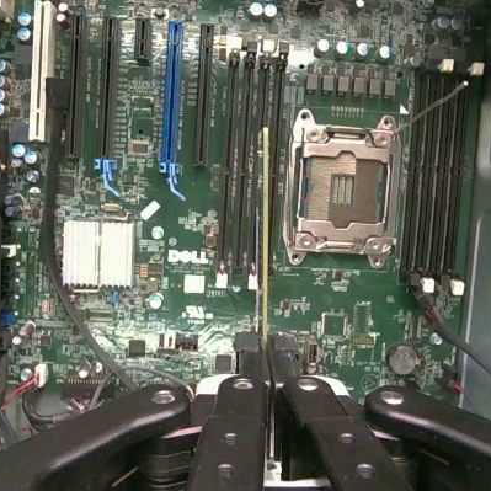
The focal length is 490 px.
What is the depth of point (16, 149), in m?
0.306
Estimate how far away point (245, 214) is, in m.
0.321
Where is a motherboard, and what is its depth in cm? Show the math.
Position in the image: (250, 187)
Endpoints: (12, 158), (471, 177)
Span in the image = √((471 − 12)² + (177 − 158)²) = 459 px
Actual span ≈ 30.6 cm
Depth = focal length × actual span / span in the image = 490 × 30.6 / 459 = 32.7 cm
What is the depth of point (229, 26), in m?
0.317
